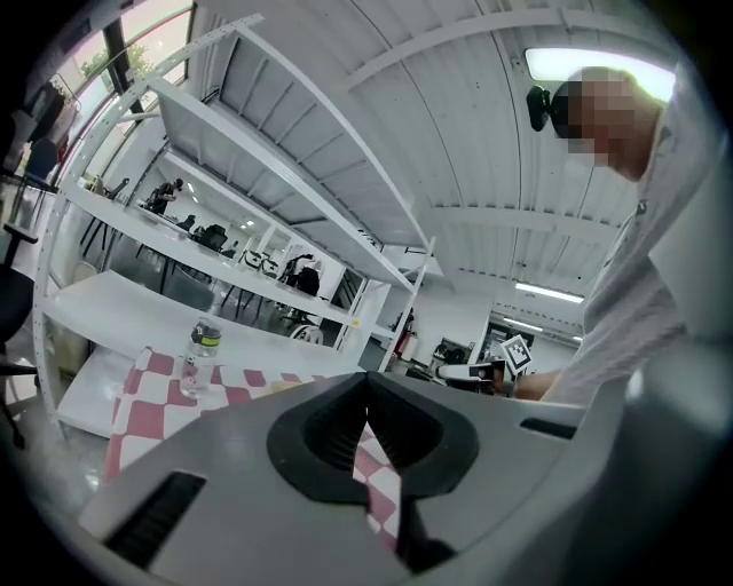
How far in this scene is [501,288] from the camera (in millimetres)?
3424

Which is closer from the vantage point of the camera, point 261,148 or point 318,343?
point 261,148

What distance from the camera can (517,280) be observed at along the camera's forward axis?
2918 millimetres

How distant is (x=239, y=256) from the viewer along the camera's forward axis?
4682 mm

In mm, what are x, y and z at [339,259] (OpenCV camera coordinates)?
(-229, -276, 1524)

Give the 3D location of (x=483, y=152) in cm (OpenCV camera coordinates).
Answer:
(114.4, -132.7, 120.9)

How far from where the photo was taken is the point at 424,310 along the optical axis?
15.524 ft

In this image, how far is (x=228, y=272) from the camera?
49.0 centimetres

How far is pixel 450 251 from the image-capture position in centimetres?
323.9

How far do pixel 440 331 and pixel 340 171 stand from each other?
4487mm

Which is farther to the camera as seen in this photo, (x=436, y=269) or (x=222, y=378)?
(x=436, y=269)

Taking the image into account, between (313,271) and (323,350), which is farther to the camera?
(313,271)

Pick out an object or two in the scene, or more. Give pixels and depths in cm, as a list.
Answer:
- green-banded cap (206, 338): 25.3 cm

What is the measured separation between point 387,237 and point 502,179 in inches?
55.83

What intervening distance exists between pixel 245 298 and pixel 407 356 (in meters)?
4.078

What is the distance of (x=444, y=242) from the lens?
2991 mm

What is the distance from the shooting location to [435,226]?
8.547ft

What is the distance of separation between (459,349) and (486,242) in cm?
282.0
